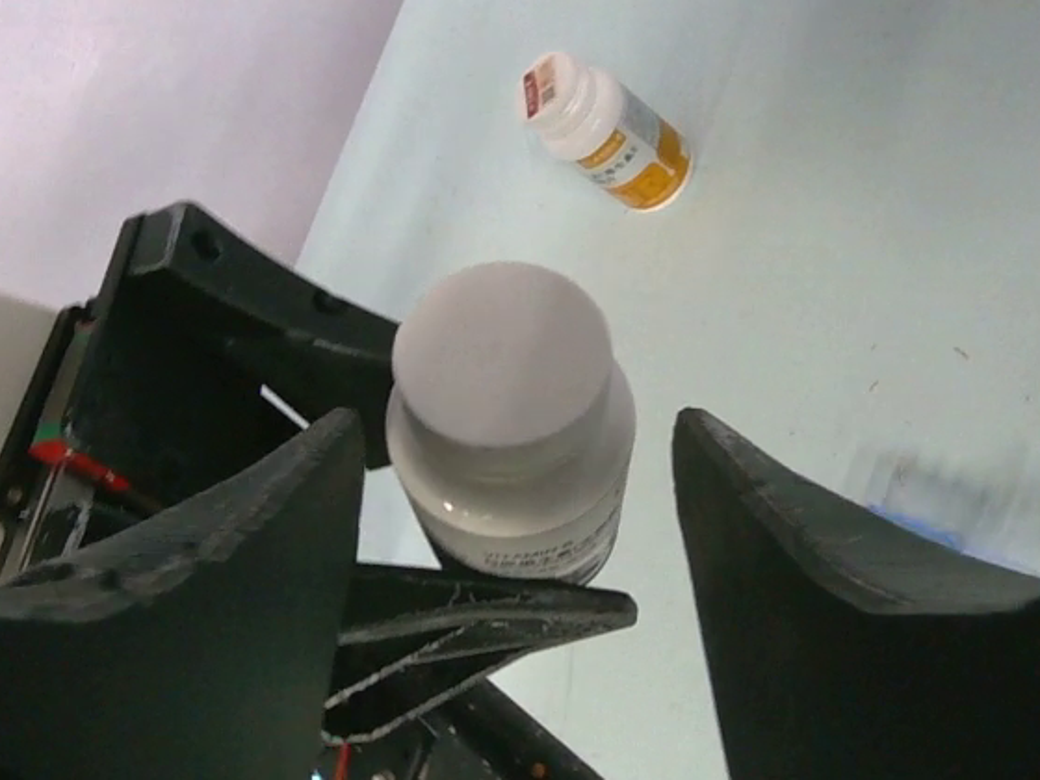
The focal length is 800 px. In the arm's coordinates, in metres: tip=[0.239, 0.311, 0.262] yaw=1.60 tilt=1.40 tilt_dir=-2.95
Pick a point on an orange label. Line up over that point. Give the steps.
Orange label: pixel (647, 175)
Spot straight below the gripper: (518, 429)
Offset right in the picture ≈ -0.090 m, ignoring height (the point only appears right of the landing spot because of the viewpoint)
Offset up in the picture ≈ 0.215 m
Picture right, in the arm's axes = (cos(yaw), sin(yaw)) = (cos(1.60), sin(1.60)) = (-0.029, 1.000)
Picture up, in the arm's axes = (-sin(yaw), cos(yaw)) = (-1.000, -0.029)
Move = offset right × picture right + offset up × picture up = -0.090 × (-0.029, 1.000) + 0.215 × (-1.000, -0.029) = (-0.212, -0.096) m
Goal = tip + move = (0.239, 0.311) + (-0.212, -0.096) = (0.027, 0.215) m
Length of the move = √((-0.212)² + (-0.096)²) = 0.233 m
Lined up before moving (within 0.02 m)? 0.233 ≥ 0.02, so no
